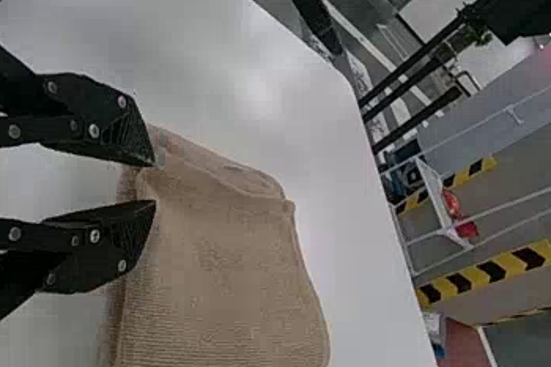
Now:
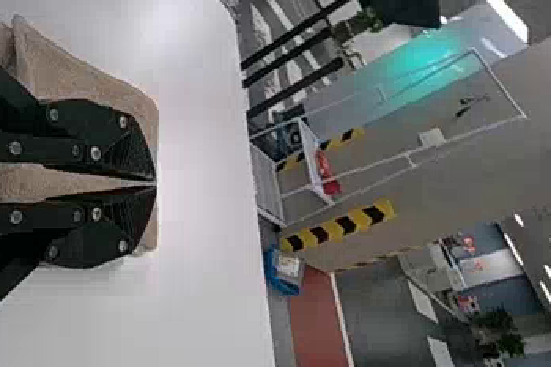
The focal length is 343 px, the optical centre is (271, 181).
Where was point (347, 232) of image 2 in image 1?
[494, 279]
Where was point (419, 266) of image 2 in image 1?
out of view
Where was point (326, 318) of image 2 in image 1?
out of view
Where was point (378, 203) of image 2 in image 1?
[534, 245]
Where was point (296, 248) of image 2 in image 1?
[433, 299]
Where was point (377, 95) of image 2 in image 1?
[507, 118]
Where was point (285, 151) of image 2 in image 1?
[403, 192]
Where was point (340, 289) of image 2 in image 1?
[493, 345]
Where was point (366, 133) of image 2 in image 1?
[499, 162]
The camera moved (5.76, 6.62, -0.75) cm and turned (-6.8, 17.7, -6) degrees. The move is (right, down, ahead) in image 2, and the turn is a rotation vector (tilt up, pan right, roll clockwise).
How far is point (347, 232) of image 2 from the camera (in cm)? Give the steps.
In image 1: (494, 279)
Lens distortion: small
Without the rotation = (494, 279) rotated by (6.8, -17.7, 6) degrees = (354, 241)
Parallax in y = 241 - 232 = 9 px, too small to triangulate
Depth by eye ≈ 221.7 cm
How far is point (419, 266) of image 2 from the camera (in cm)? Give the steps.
In image 1: out of view, so can't triangulate
Depth by eye ≈ 631.2 cm
